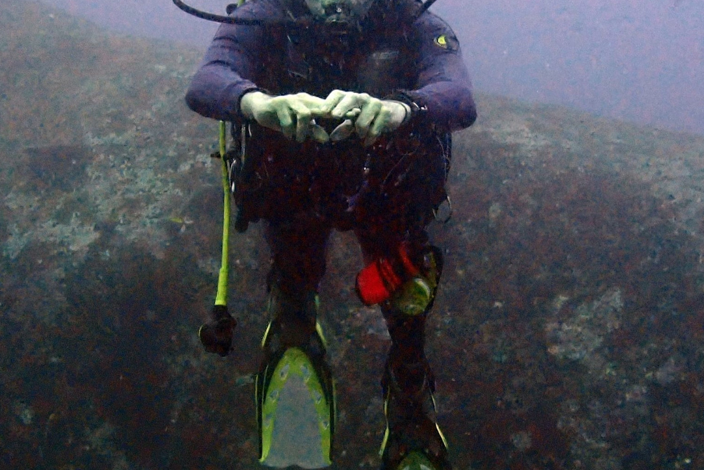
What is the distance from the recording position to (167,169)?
17.0ft

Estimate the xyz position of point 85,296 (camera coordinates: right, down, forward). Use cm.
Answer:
(-194, 45, 430)

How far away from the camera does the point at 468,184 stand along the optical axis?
15.9 ft

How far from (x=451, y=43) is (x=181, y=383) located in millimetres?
2797

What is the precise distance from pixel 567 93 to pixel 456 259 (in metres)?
80.2

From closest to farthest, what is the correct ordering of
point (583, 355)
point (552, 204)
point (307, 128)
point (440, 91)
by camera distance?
point (307, 128) < point (440, 91) < point (583, 355) < point (552, 204)

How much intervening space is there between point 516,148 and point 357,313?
2.37 m

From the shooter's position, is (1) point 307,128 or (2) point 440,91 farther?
(2) point 440,91

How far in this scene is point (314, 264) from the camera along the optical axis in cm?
334

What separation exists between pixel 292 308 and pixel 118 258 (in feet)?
5.95

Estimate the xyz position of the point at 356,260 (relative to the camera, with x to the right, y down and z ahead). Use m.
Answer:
(0.04, 0.20, 4.38)

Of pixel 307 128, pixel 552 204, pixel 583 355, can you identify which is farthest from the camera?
pixel 552 204

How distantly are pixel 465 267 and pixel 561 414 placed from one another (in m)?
1.25

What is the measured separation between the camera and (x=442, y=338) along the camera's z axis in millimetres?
3882

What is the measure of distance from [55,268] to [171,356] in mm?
1259

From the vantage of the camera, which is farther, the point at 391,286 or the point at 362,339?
the point at 362,339

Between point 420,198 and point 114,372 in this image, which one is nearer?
point 420,198

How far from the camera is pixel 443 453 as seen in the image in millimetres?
3073

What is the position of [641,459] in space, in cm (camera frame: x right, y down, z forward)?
(177, 137, 330)

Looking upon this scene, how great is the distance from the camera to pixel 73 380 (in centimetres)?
399

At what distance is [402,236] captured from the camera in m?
2.85

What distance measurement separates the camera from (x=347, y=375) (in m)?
3.82

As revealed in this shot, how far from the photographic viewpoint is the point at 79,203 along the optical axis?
16.4 feet
